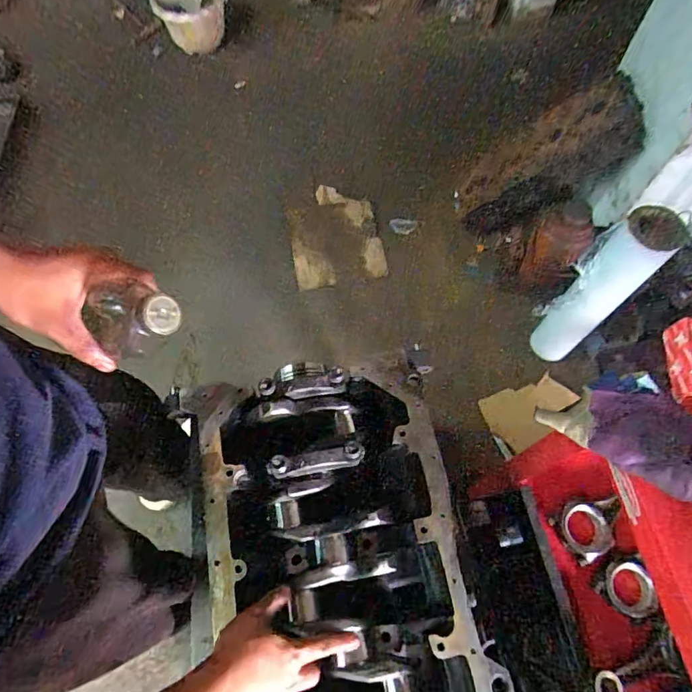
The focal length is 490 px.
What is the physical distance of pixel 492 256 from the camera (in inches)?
55.64

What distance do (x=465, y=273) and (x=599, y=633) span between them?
3.212 feet

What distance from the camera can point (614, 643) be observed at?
2.344 ft

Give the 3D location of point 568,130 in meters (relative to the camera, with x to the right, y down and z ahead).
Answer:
(0.567, -0.551, 1.247)

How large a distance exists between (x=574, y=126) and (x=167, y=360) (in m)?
1.25

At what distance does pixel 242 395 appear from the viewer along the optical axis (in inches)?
24.34

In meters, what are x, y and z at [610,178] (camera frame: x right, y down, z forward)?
(0.693, -0.440, 1.278)

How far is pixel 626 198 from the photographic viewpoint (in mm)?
1238

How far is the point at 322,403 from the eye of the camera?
0.64 m

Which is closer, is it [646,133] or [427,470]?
[427,470]

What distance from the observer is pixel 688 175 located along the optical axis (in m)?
1.11

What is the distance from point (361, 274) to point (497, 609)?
3.273 ft

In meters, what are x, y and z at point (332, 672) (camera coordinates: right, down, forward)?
(-0.014, 0.351, 0.519)

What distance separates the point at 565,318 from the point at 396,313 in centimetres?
51.7

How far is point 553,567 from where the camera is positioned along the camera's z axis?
763 mm

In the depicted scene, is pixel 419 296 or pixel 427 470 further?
pixel 419 296

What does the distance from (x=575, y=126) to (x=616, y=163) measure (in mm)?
143

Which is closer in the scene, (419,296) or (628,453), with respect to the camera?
(628,453)

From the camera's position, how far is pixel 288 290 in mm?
1486

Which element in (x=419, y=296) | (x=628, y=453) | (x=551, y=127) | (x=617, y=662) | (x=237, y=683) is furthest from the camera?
(x=419, y=296)

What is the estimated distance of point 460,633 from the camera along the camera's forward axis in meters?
0.51

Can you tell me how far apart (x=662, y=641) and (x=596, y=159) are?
1.09 m

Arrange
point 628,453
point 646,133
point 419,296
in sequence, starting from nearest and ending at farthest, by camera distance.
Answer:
point 628,453 < point 646,133 < point 419,296
